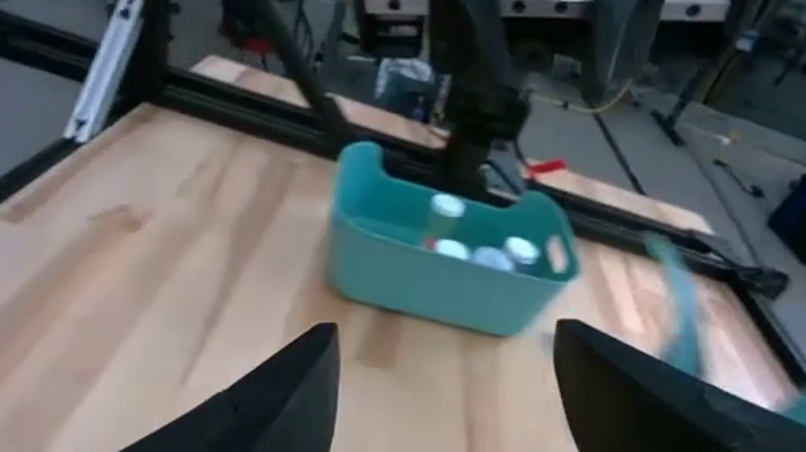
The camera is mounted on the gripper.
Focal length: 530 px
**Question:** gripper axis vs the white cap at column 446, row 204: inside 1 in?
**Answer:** No.

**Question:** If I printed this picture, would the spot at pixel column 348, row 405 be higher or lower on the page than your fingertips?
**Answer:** Lower.

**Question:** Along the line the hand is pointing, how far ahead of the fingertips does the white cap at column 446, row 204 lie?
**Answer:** Approx. 14.1 in.

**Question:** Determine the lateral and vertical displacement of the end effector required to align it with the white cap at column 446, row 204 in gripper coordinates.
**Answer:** Right by 0.9 in, then down by 2.5 in.

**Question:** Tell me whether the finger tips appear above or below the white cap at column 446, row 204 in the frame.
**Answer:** Below.

